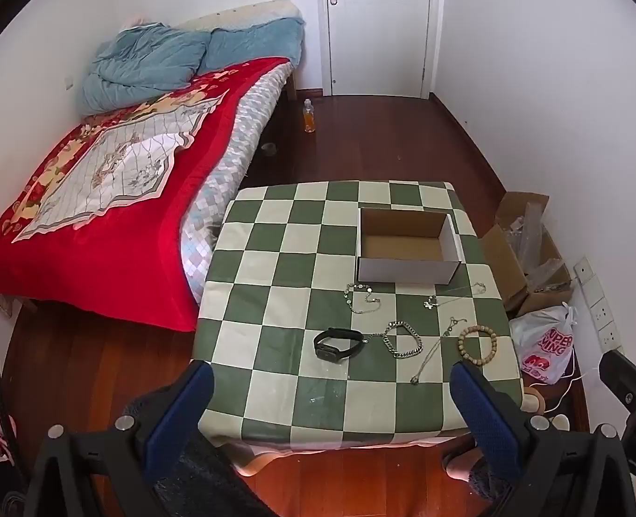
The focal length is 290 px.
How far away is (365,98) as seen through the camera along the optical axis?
7.006 ft

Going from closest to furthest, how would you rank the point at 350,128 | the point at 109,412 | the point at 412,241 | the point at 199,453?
the point at 199,453 → the point at 412,241 → the point at 109,412 → the point at 350,128

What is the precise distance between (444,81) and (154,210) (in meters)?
2.227

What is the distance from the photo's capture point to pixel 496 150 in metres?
1.250

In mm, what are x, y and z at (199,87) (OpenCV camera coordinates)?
(-704, -1021, 1375)

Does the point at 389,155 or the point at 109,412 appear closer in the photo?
the point at 109,412

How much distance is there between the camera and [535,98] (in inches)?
31.94

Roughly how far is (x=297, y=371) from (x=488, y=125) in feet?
5.313

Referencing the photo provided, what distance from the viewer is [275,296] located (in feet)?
1.654

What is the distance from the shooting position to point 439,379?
0.387 meters

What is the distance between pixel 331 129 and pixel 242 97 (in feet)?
2.677

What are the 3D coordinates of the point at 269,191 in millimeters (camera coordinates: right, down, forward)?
(-119, -165, 690)

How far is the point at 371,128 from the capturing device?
1756 mm

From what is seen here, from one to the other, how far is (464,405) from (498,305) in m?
0.461

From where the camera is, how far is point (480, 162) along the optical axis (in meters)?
1.437

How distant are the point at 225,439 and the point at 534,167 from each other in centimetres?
139.4

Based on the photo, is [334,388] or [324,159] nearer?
[334,388]

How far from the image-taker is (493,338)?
0.412 m

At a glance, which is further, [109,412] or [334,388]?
[109,412]

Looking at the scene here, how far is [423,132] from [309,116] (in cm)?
76.5

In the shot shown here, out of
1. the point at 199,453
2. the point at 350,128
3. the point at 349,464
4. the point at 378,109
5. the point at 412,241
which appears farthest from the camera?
the point at 378,109

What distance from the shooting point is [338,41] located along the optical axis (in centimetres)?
179.5

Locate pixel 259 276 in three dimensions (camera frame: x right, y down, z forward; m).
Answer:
(-0.110, 0.032, 0.535)
